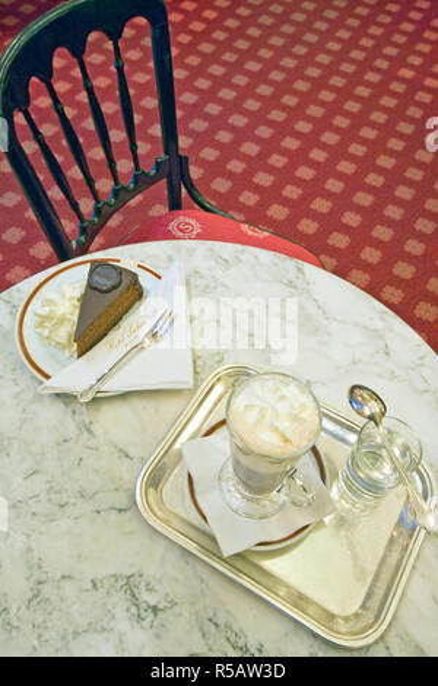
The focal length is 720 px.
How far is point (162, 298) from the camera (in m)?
0.79
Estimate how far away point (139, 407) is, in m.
0.73
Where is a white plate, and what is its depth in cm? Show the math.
Location: (25, 323)
Endpoints: (21, 356), (116, 257)
Size in pixels = √((116 − 21)² + (356 − 257)²) = 137 px
Physical size ≈ 14.1 cm
Depth = focal length × physical size / size in pixels = 720 × 14.1 / 137 = 74.1 cm
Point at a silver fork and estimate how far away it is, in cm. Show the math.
Location: (130, 353)
Endpoints: (79, 402), (173, 314)
Size in pixels = √((173 − 79)² + (402 − 314)²) = 129 px
Physical size ≈ 13.6 cm
Depth = focal length × physical size / size in pixels = 720 × 13.6 / 129 = 75.9 cm
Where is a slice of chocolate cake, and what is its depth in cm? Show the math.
Location: (104, 302)
Endpoints: (78, 356), (123, 267)
Size in pixels = √((123 − 78)² + (356 − 267)²) = 100 px
Physical size ≈ 10.4 cm
Depth = focal length × physical size / size in pixels = 720 × 10.4 / 100 = 74.9 cm
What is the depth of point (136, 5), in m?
0.86
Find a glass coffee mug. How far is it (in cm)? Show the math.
Location: (269, 444)
Endpoints: (256, 518), (279, 372)
Size in pixels = √((279 − 256)² + (518 − 372)²) = 148 px
Physical size ≈ 12.7 cm
Depth = focal length × physical size / size in pixels = 720 × 12.7 / 148 = 61.8 cm
